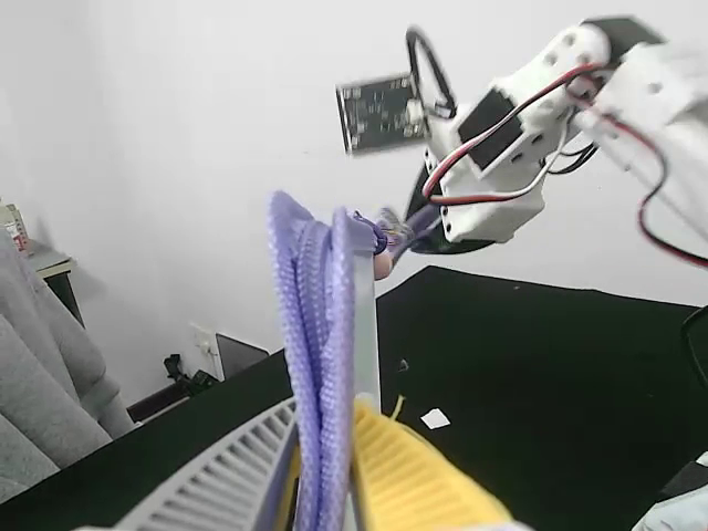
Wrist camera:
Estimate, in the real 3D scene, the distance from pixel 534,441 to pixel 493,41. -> Just about 22.9 in.
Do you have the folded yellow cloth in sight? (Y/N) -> N
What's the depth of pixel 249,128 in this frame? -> About 49.5 in from the camera.
